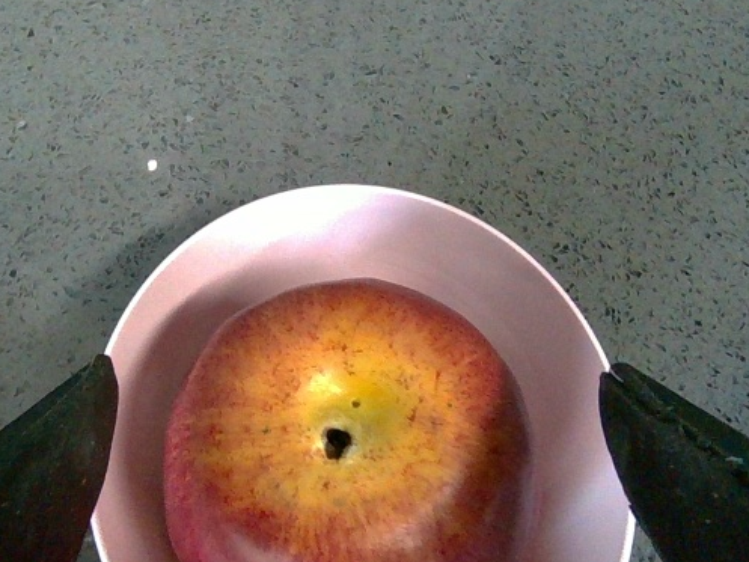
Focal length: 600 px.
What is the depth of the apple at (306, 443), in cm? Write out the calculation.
Physical size ≈ 6.5 cm
Edges: (166, 443), (528, 443)
Size in pixels = 528 − 166 = 362 px
Distance from the camera = focal length × physical size / size in pixels = 600 × 6.5 / 362 = 10.8 cm
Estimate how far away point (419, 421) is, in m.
0.102
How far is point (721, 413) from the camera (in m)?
0.178
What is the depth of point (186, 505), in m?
0.103
